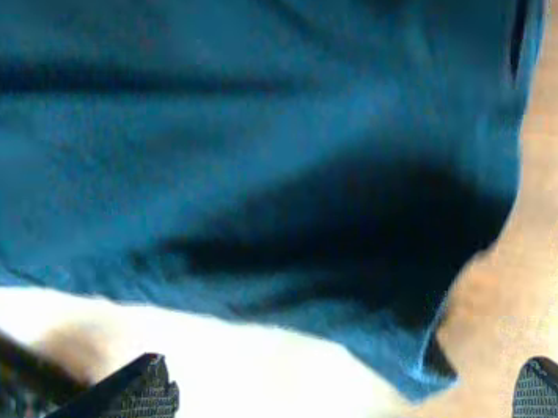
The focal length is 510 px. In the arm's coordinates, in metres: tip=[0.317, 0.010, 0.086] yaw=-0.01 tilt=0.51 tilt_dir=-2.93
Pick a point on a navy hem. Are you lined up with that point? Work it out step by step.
Navy hem: at (161, 102)
Spot straight below the gripper: (486, 169)
Offset right in the picture ≈ -0.125 m
Offset up in the picture ≈ 0.007 m
Picture right, in the arm's axes = (cos(yaw), sin(yaw)) = (cos(-0.01), sin(-0.01)) = (1.000, -0.010)
Picture up, in the arm's axes = (-sin(yaw), cos(yaw)) = (0.010, 1.000)
Move = offset right * picture right + offset up * picture up = -0.125 * (1.000, -0.010) + 0.007 * (0.010, 1.000) = (-0.125, 0.008) m
Target = tip + move = (0.317, 0.010) + (-0.125, 0.008) = (0.192, 0.018) m
Distance to move = sqrt((-0.125)^2 + 0.008^2) = 0.125 m
Lined up (within 0.02 m)? 0.125 >= 0.02, so no
